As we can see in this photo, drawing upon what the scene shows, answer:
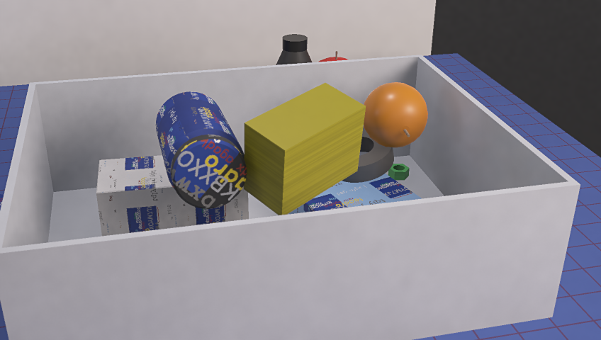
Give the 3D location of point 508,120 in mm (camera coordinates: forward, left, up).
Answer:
(934, -266, 64)

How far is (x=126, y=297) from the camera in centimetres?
47.7

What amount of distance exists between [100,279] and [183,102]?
0.201m

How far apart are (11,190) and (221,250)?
15.8 centimetres

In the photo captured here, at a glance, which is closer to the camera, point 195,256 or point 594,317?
point 195,256

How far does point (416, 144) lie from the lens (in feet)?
2.655

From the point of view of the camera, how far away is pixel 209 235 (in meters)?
0.471

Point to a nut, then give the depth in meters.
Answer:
[399, 171], 0.774 meters

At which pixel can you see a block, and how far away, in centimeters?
[302,147], 52.7 centimeters

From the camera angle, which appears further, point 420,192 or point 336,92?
point 420,192

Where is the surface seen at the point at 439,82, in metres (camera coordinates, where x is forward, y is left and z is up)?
(0.734, -0.139, 0.088)

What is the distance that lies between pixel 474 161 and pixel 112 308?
35.9 cm

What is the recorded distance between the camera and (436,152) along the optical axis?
757 mm

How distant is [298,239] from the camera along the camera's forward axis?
48.9cm

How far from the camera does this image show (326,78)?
765mm

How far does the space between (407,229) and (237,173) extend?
13.4 centimetres

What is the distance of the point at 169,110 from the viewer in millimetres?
619

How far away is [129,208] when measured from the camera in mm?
619

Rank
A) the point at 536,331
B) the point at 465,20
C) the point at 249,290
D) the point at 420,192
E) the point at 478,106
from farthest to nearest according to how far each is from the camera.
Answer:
the point at 465,20
the point at 420,192
the point at 478,106
the point at 536,331
the point at 249,290
